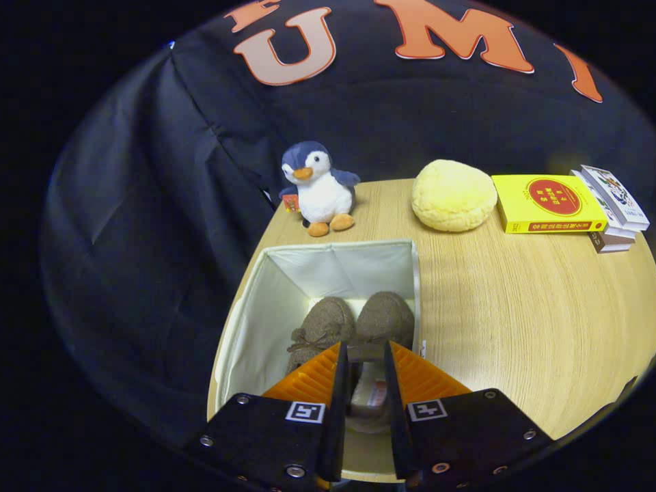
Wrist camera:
The storage box located at [249, 327] sits 0.23 metres from the camera.
As far as I can tell, the spot at [425, 139] is 0.50 metres from the camera.
The plush penguin located at [320, 188] and the round yellow cushion located at [454, 195] sit about 0.26 metres from each other.
